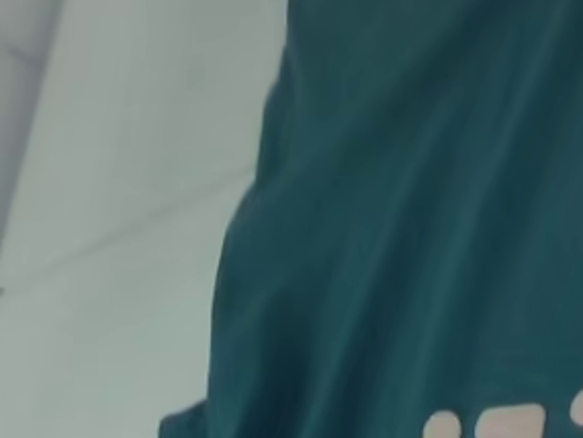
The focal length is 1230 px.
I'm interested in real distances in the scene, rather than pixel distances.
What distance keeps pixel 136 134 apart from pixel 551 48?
1.217ft

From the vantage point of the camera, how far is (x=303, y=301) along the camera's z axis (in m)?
0.514

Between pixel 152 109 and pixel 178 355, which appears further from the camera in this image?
pixel 152 109

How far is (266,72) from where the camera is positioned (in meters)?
0.644

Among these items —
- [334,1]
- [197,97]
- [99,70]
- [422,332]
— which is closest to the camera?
[422,332]

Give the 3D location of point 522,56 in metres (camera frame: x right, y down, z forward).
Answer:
(0.083, -0.058, 0.462)

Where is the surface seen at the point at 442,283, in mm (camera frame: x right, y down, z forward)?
(54, 23, 445)

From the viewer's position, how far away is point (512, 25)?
1.559 feet

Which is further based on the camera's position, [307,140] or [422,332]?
[307,140]

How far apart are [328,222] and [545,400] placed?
162 mm

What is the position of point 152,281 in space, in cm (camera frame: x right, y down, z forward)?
(-7.5, 3.4, 66.8)

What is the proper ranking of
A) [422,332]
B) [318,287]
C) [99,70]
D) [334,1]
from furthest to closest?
[99,70]
[334,1]
[318,287]
[422,332]

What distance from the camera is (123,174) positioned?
75.9cm

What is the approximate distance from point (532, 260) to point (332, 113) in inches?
6.05

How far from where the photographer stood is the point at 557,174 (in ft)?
1.381

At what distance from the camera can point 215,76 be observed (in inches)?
27.46

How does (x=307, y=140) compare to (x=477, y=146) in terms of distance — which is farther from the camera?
(x=307, y=140)

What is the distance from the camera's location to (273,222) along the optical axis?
547mm

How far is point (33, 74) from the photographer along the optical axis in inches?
38.84

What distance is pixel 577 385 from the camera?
37.6 centimetres

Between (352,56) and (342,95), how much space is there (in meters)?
0.024

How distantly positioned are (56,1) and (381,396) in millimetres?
653
